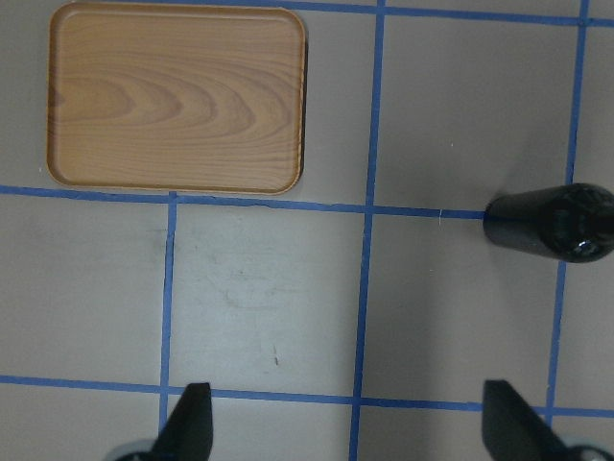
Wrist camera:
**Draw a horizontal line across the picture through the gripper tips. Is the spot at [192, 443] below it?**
Yes

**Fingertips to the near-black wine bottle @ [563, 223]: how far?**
Approx. 12.0 in

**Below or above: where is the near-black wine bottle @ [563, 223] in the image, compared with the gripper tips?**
Above

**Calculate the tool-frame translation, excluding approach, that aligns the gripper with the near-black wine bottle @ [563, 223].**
Right: 8.1 in, then up: 1.6 in

